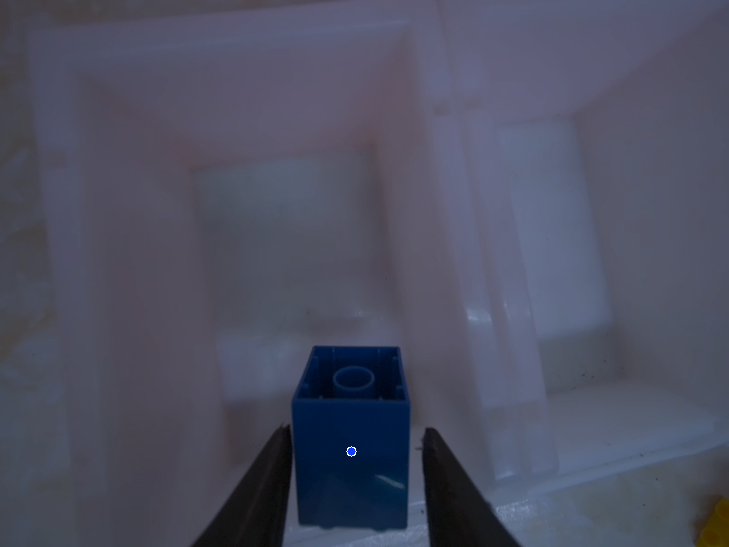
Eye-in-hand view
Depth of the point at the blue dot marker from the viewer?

About 8.9 centimetres

